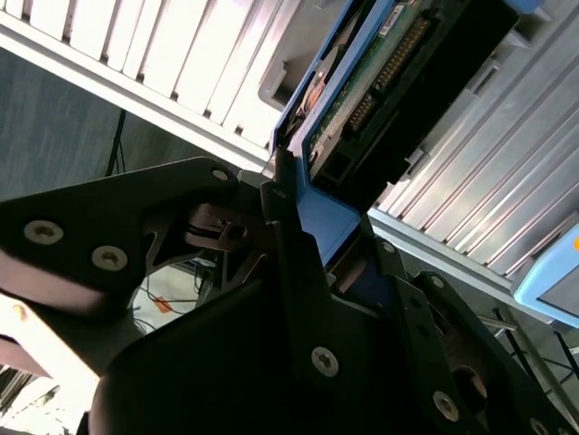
<question>distance camera the point at <197, 278>
[A] 1407 mm [B] 434 mm [C] 781 mm [D] 2535 mm</question>
<answer>[A] 1407 mm</answer>
<question>Which has the larger distance to the camera, the point at <99, 111> or the point at <182, 26>?
[A] the point at <182, 26> [B] the point at <99, 111></question>
<answer>[B] the point at <99, 111></answer>
<question>Looking at this photo, is the point at <220, 188> or the point at <185, 113> farther from where the picture was taken?
[A] the point at <185, 113> [B] the point at <220, 188></question>
<answer>[A] the point at <185, 113></answer>
<question>For this image, determine the depth of the point at <282, 265>.
[A] 137 mm [B] 83 mm</question>
<answer>[B] 83 mm</answer>
<question>Are the camera and the point at <33, 276> separated by more than 100 mm?
[A] Yes [B] No</question>
<answer>[B] No</answer>
<question>Roughly how far is the point at <182, 26> from the point at <33, 276> in the actual scene?
[A] 554 mm [B] 366 mm</question>
<answer>[B] 366 mm</answer>
